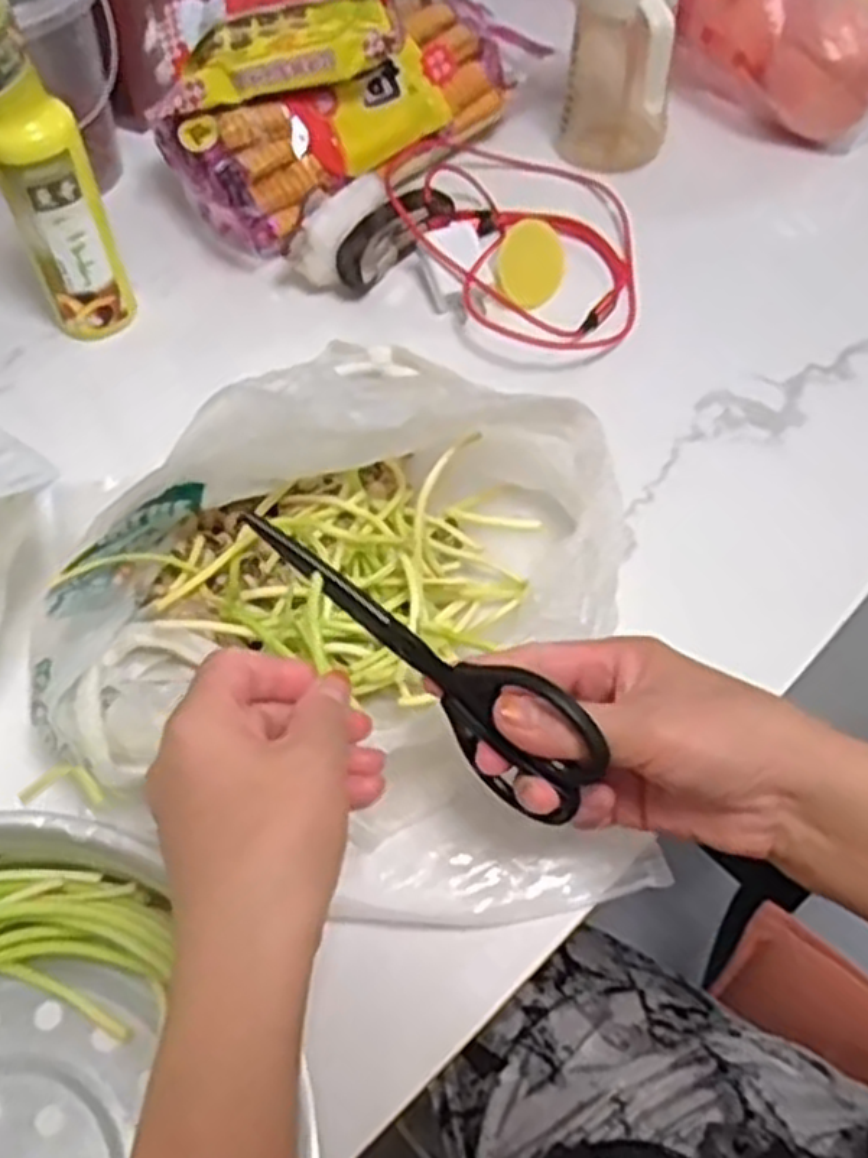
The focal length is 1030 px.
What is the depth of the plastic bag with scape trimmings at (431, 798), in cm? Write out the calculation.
Opposite edges: (34, 622), (617, 618)
Real size ≈ 27.2 cm
Apparent size = √((617 - 34)² + (622 - 618)²) = 583 px
Distance = focal length × real size / apparent size = 1030 × 27.2 / 583 = 48.1 cm
